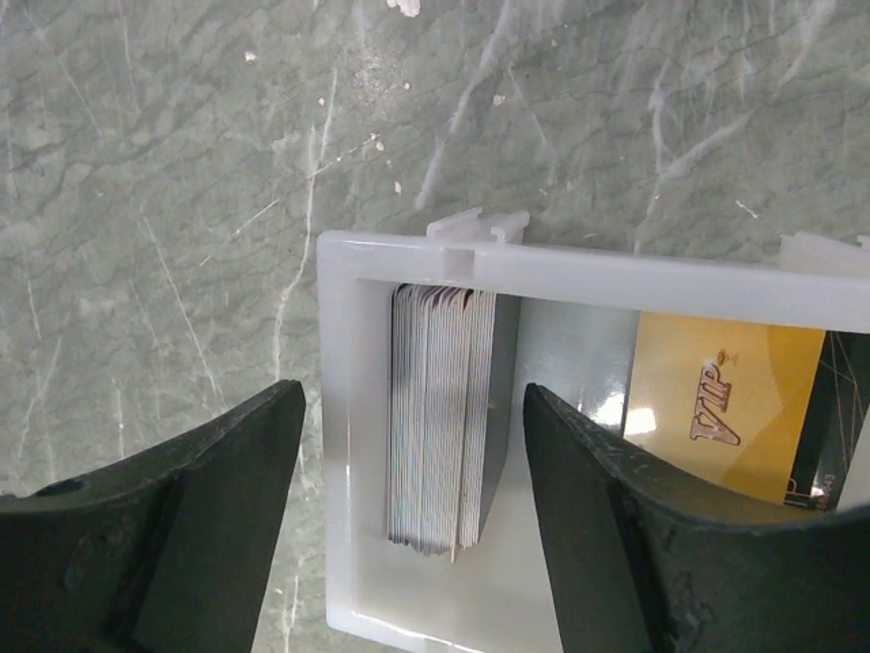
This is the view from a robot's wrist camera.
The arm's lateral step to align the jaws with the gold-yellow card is 3.6 inches right.
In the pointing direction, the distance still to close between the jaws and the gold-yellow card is 0.6 inches.
